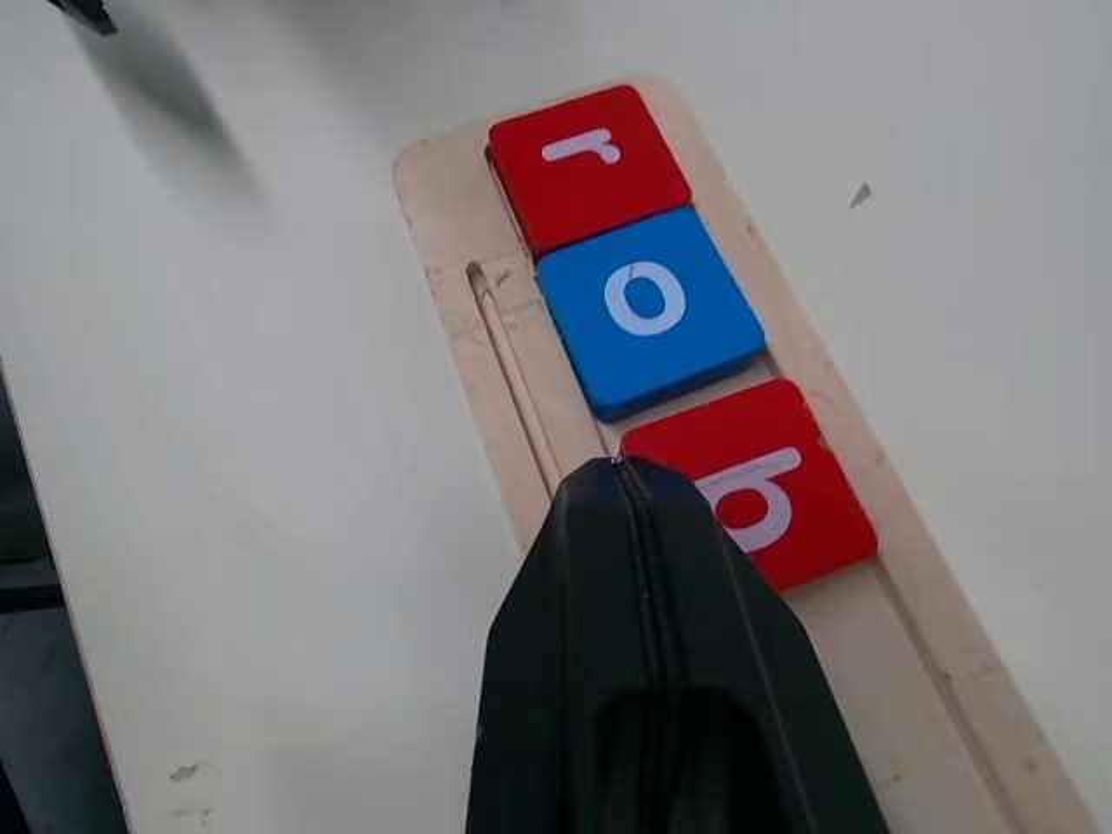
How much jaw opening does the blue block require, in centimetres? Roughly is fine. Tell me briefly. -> Probably around 3 cm.
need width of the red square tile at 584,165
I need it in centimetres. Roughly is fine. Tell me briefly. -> Somewhere near 3 cm.
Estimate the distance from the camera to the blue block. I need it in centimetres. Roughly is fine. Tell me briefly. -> Maybe 12 cm.
